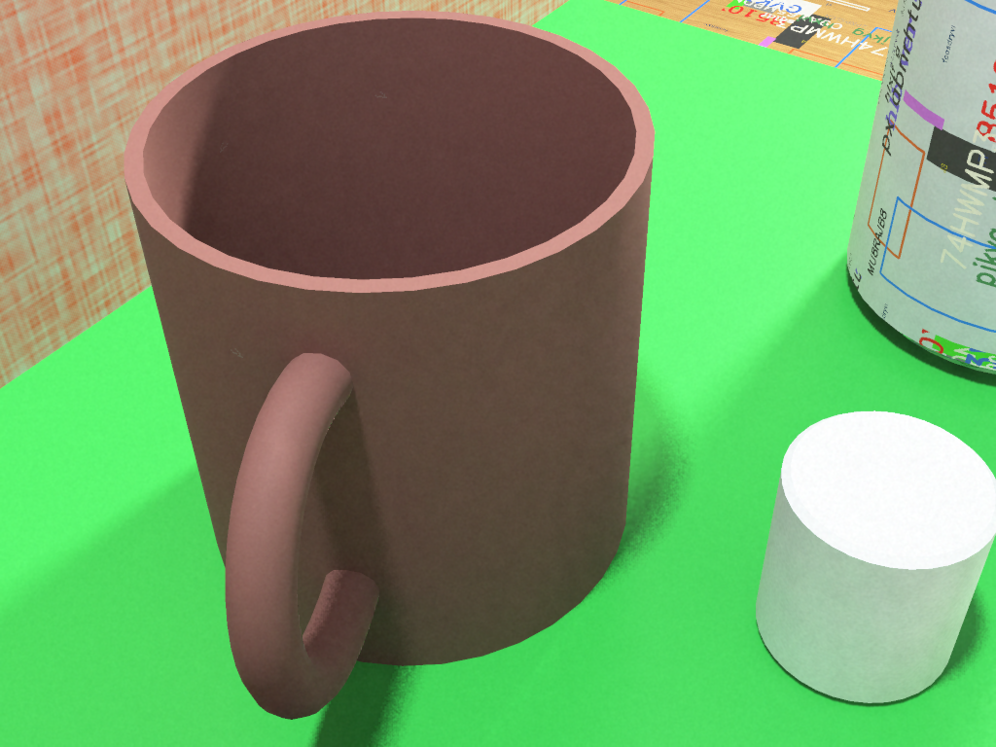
From the cylinder at (873, 553) to the mug at (420, 373) it is 7.8cm.
In this image, point (311, 262) is behind point (388, 346) by roughly 8.4cm.
Of point (496, 149) and the mug at (420, 373), the camera is closer to the mug at (420, 373).
